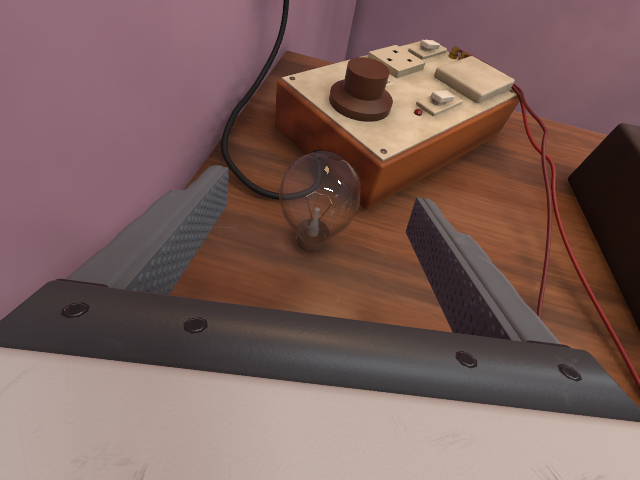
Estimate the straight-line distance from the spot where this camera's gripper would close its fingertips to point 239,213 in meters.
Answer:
0.117

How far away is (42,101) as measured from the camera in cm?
15.5

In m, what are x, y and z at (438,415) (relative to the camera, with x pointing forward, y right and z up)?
(0.061, 0.021, -0.031)

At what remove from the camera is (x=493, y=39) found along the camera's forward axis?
3.621ft

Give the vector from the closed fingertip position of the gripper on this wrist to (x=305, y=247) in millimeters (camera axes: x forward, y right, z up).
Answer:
(74, -12, -30)

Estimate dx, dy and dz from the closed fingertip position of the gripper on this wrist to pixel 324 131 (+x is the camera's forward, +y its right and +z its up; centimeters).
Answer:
(11.0, 0.4, 7.7)

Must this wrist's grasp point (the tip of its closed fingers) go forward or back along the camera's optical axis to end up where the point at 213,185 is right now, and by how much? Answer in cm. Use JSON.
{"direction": "back", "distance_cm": 3.7}

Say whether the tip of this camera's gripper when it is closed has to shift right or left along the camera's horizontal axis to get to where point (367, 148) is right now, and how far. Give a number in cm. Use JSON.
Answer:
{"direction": "right", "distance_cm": 4.0}

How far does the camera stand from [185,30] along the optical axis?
0.246 meters

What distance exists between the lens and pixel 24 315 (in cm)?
6.6

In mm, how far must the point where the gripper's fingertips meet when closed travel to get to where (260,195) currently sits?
124

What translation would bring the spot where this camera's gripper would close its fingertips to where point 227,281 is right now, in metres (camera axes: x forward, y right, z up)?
(0.052, -0.070, -0.055)

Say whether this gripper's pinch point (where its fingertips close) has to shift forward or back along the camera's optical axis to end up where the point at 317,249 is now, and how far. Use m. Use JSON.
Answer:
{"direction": "forward", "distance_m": 0.076}

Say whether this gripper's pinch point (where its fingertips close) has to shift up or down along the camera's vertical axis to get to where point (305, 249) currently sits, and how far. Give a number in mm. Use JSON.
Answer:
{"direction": "down", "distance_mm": 31}

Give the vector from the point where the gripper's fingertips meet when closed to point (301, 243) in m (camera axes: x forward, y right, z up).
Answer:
(0.073, -0.016, -0.026)

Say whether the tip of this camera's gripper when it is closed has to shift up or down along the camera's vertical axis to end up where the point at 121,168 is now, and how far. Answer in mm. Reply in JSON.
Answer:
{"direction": "up", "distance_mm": 22}

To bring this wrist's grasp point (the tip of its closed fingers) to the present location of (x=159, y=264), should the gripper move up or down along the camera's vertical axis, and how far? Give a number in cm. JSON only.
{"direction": "down", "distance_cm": 3.2}

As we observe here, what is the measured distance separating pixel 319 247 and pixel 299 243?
1.7 centimetres
